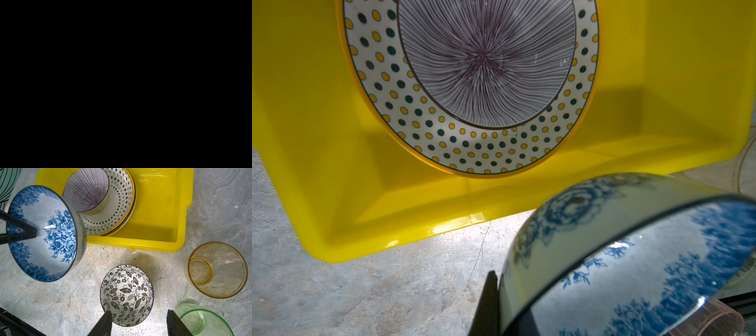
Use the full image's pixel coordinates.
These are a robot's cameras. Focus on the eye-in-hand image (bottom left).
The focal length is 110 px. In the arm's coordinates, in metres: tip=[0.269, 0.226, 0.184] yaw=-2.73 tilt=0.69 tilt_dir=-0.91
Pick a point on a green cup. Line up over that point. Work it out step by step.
Green cup: at (207, 327)
Spot straight below the gripper: (150, 295)
Gap right in the picture ≈ 0.117 m
Gap up in the picture ≈ -0.067 m
Picture right, in the arm's axes = (cos(yaw), sin(yaw)) = (cos(-2.73), sin(-2.73)) = (-0.916, -0.400)
Picture up, in the arm's axes = (-sin(yaw), cos(yaw)) = (0.400, -0.916)
Move = gap right · picture right + gap up · picture up = 0.117 · (-0.916, -0.400) + (-0.067) · (0.400, -0.916) = (-0.134, 0.015) m
Goal = tip + move = (0.269, 0.226) + (-0.134, 0.015) = (0.135, 0.241) m
Length of the move = √((-0.134)² + 0.015²) = 0.135 m
Lined up before the move (within 0.02 m)? 0.135 ≥ 0.02, so no
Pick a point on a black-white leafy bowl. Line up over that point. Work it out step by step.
Black-white leafy bowl: at (126, 293)
Spot straight below the gripper: (150, 295)
Gap right in the picture ≈ -0.065 m
Gap up in the picture ≈ -0.003 m
Picture right, in the arm's axes = (cos(yaw), sin(yaw)) = (cos(-2.73), sin(-2.73)) = (-0.916, -0.400)
Picture up, in the arm's axes = (-sin(yaw), cos(yaw)) = (0.400, -0.916)
Move = gap right · picture right + gap up · picture up = -0.065 · (-0.916, -0.400) + (-0.003) · (0.400, -0.916) = (0.058, 0.029) m
Goal = tip + move = (0.269, 0.226) + (0.058, 0.029) = (0.327, 0.255) m
Length of the move = √(0.058² + 0.029²) = 0.065 m
Lined up before the move (within 0.02 m)? 0.065 ≥ 0.02, so no
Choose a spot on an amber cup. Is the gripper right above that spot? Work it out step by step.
Amber cup: at (217, 270)
Spot straight below the gripper: (150, 295)
Gap right in the picture ≈ 0.149 m
Gap up in the picture ≈ 0.049 m
Picture right, in the arm's axes = (cos(yaw), sin(yaw)) = (cos(-2.73), sin(-2.73)) = (-0.916, -0.400)
Picture up, in the arm's axes = (-sin(yaw), cos(yaw)) = (0.400, -0.916)
Move = gap right · picture right + gap up · picture up = 0.149 · (-0.916, -0.400) + 0.049 · (0.400, -0.916) = (-0.117, -0.104) m
Goal = tip + move = (0.269, 0.226) + (-0.117, -0.104) = (0.152, 0.122) m
Length of the move = √((-0.117)² + (-0.104)²) = 0.157 m
Lined up (within 0.02 m)? 0.157 ≥ 0.02, so no
